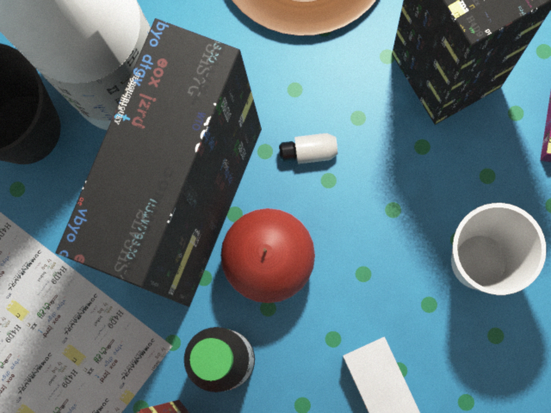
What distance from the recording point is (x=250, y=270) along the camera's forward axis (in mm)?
793

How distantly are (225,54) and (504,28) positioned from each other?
178mm

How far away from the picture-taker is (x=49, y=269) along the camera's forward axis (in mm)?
867

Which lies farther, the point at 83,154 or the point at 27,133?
the point at 83,154

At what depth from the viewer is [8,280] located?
2.846 ft

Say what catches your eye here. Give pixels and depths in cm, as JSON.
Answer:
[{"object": "cup", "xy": [498, 249], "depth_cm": 84.8}, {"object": "bottle", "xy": [219, 360], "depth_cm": 73.8}]

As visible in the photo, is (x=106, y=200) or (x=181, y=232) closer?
(x=106, y=200)

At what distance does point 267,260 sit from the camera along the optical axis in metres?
0.790

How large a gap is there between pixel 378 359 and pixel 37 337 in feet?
0.928

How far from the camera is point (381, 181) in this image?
0.865 m

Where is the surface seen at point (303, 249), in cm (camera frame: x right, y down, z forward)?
(2.2, 3.4, 80.1)

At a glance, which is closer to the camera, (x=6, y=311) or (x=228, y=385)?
(x=228, y=385)

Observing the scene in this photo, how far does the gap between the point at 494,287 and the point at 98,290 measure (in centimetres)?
32.4

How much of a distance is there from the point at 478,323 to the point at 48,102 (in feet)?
1.275

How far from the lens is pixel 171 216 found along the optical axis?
0.640m

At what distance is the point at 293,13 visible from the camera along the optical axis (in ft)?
2.886

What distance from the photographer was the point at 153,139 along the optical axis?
64.5 cm

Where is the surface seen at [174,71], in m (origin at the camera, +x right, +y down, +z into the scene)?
(-0.064, -0.085, 0.651)
